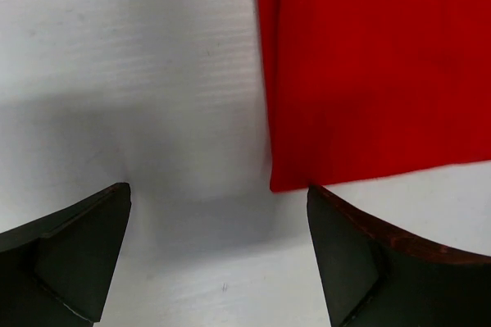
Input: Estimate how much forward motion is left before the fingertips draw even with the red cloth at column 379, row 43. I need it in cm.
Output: 4.0 cm.
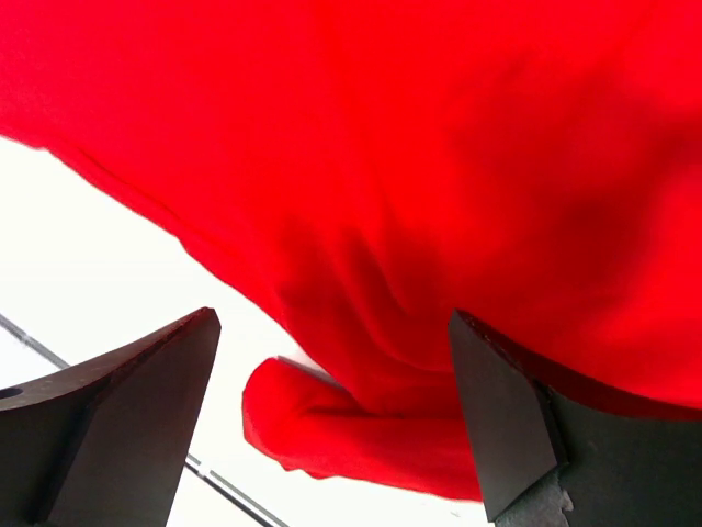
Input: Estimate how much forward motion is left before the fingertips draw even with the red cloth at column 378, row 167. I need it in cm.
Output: 4.3 cm.
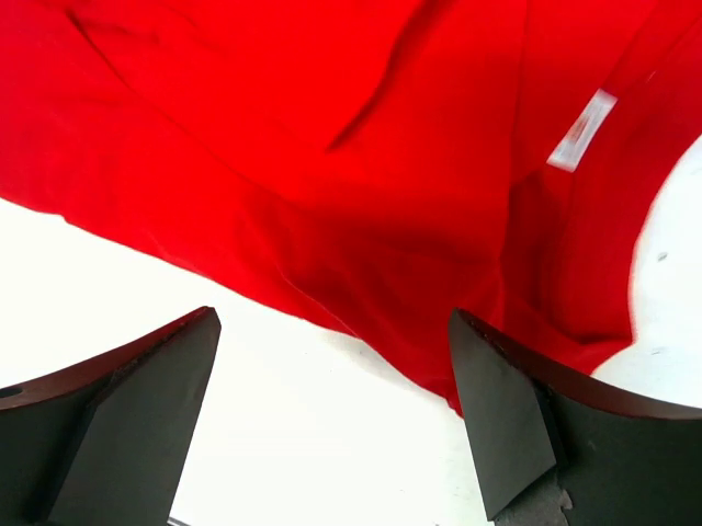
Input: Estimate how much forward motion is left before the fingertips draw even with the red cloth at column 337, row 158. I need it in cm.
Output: 6.9 cm.
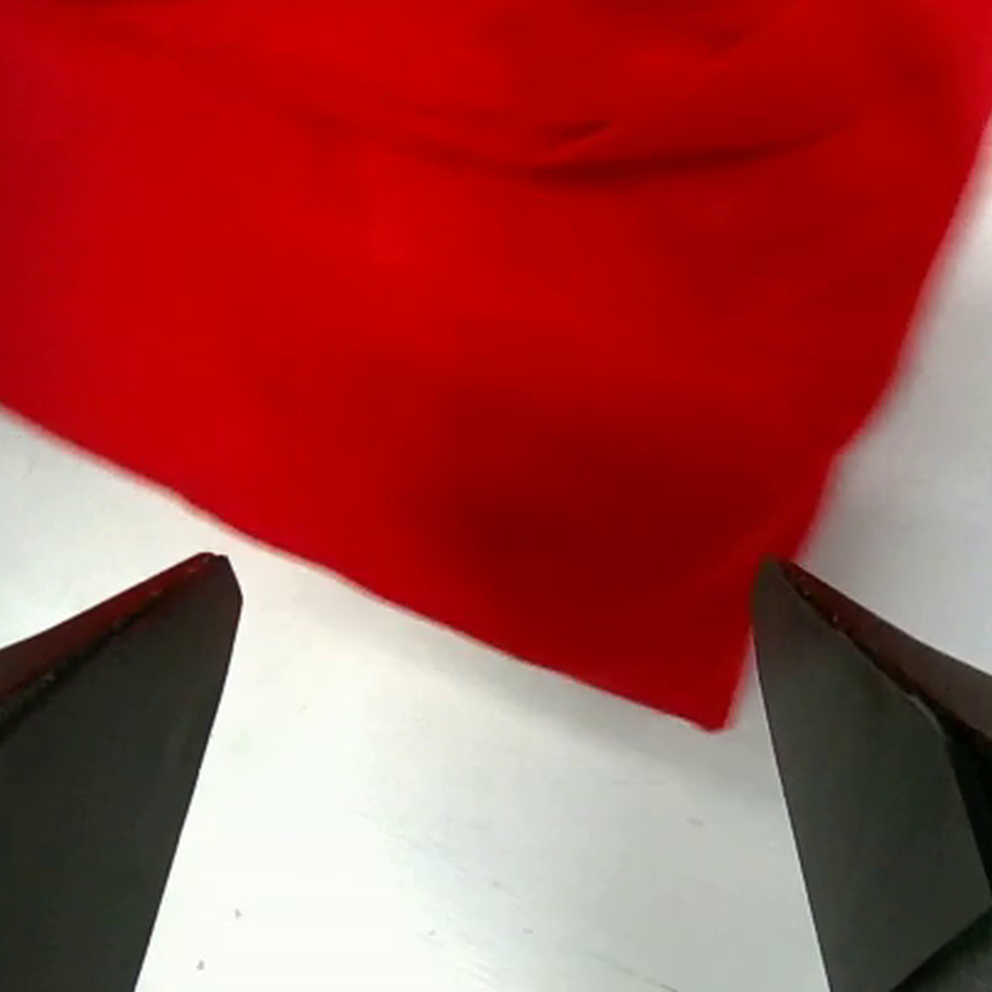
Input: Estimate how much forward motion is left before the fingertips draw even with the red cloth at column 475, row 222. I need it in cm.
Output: 10.4 cm.
